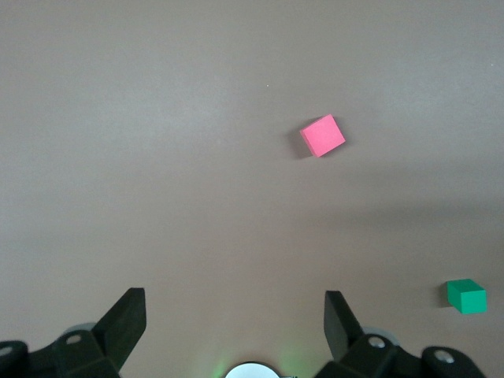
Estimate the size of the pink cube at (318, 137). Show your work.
Physical span ≈ 6.2 cm
Endpoints: (307, 144), (337, 127)
Apparent span = sqrt((337 - 307)^2 + (144 - 127)^2) = 34 px
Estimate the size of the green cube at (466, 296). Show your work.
Physical span ≈ 6.7 cm
Endpoints: (465, 279), (468, 312)
Apparent span = sqrt((468 - 465)^2 + (312 - 279)^2) = 33 px
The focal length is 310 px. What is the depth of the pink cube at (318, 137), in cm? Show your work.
Depth = focal length * physical span / apparent span = 310 * 6.2 / 34 = 56.5 cm
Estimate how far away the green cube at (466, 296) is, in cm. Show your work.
Depth = focal length * physical span / apparent span = 310 * 6.7 / 33 = 62.9 cm
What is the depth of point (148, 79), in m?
0.622
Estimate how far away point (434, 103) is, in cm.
60.2
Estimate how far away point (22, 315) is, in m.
0.735
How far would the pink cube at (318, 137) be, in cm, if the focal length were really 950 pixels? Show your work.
Depth = focal length * physical span / apparent span = 950 * 6.2 / 34 = 173.2 cm
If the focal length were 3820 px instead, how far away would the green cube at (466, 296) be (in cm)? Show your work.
Depth = focal length * physical span / apparent span = 3820 * 6.7 / 33 = 775.6 cm
